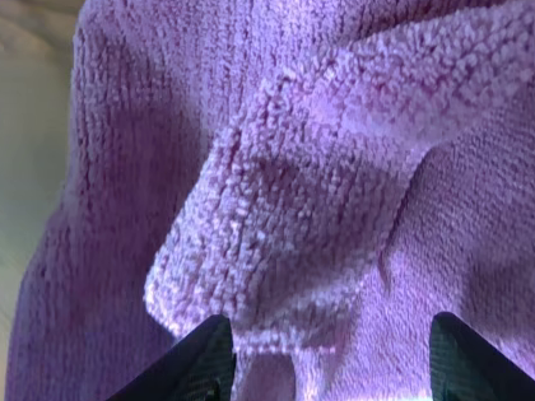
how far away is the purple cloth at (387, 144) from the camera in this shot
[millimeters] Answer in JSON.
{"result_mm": 104}
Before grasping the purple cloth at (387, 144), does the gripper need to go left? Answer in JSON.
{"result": false}
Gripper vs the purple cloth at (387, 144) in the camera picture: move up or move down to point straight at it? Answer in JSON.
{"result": "up"}
